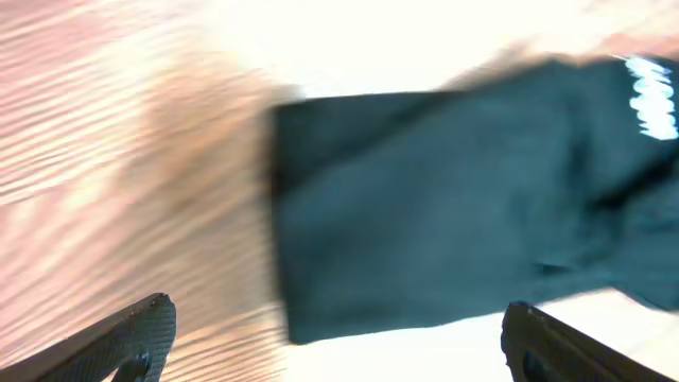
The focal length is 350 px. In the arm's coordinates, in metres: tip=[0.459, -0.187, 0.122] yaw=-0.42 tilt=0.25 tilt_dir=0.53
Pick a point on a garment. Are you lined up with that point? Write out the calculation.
Garment: at (482, 197)
Where the gripper would land: (311, 196)
Error right in the image: about 0.113 m
Error up in the image: about -0.004 m
Image right, in the arm's axes = (cos(yaw), sin(yaw)) = (cos(-0.42), sin(-0.42)) = (0.913, -0.408)
Image up, in the arm's axes = (-sin(yaw), cos(yaw)) = (0.408, 0.913)
Move = error right * image right + error up * image up = 0.113 * (0.913, -0.408) + (-0.004) * (0.408, 0.913) = (0.102, -0.050) m
Goal = tip + move = (0.459, -0.187) + (0.102, -0.050) = (0.561, -0.237) m
Length of the move = sqrt(0.102^2 + (-0.050)^2) = 0.114 m
Lined up (within 0.02 m)? 0.114 >= 0.02, so no
